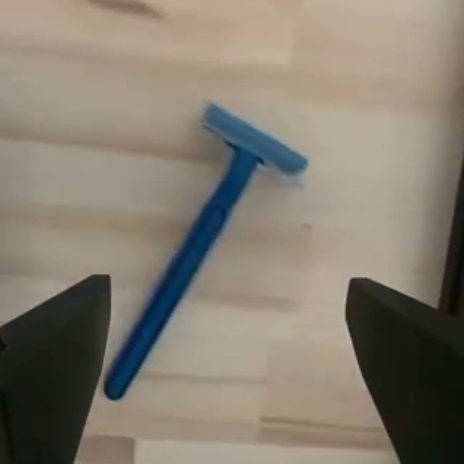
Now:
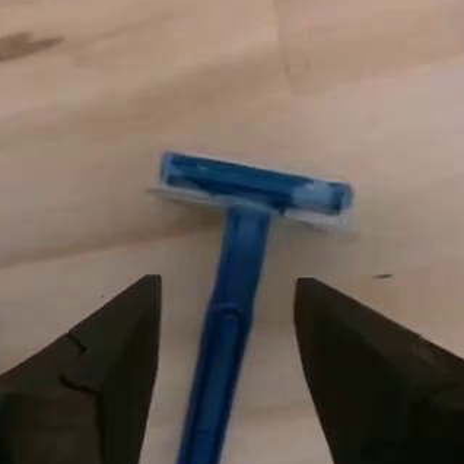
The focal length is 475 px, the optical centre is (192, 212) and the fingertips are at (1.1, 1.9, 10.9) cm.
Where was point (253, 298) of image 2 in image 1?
[233, 206]
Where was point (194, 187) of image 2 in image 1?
[218, 128]
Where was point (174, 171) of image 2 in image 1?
[208, 115]
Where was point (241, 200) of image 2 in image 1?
[245, 146]
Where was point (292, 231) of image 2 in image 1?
[263, 178]
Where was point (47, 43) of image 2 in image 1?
[149, 9]
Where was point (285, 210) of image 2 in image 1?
[265, 162]
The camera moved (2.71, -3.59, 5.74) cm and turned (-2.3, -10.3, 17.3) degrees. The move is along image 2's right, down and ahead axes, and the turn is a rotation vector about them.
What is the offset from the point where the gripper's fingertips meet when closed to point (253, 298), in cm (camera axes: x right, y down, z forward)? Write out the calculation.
Match in image 1: (233, 206)
Lens distortion: small
Corrected for the turn = (233, 206) rotated by (2.3, 10.3, -17.3) degrees = (313, 161)
Shift in y = 161 - 298 = -137 px
Pixels from centre = 161 - 212 = -51 px
Depth = (focal length * move down - pixels from centre * move ahead) / shift = (475 * (-3.59) - (-51) * 5.74) / (-137) = (-1705.25 - (-292.74)) / (-137) = -1412.51 / (-137) = 10.3 cm
Right of the camera = (x - centre x) * depth / focal length = (253 - 192) * 10.3 / 475 = 1.3 cm
Down from the camera = (y - centre y) * depth / focal length = (298 - 212) * 10.3 / 475 = 1.9 cm
From the fingertips = (right, down, depth) - fingertips = (1.3, 1.9, 10.3) - (1.1, 1.9, 10.9) = (0.2, 0.0, -0.6) cm
Between the fingers? yes
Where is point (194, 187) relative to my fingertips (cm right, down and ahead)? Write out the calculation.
Match in image 1: (218, 128)
Lens distortion: small
Corrected for the turn = (218, 128) rotated by (2.3, 10.3, -17.3) degrees = (274, 89)
Shift in y = 89 - 187 = -98 px
Pixels from centre = 89 - 212 = -123 px
Depth = (focal length * move down - pixels from centre * move ahead) / shift = (475 * (-3.59) - (-123) * 5.74) / (-98) = (-1705.25 - (-706.02)) / (-98) = -999.23 / (-98) = 10.2 cm
Right of the camera = (x - centre x) * depth / focal length = (194 - 192) * 10.2 / 475 = 0.0 cm
Down from the camera = (y - centre y) * depth / focal length = (187 - 212) * 10.2 / 475 = -0.5 cm
From the fingertips = (right, down, depth) - fingertips = (0.0, -0.5, 10.2) - (1.1, 1.9, 10.9) = (-1.1, -2.4, -0.7) cm
Between the fingers? no
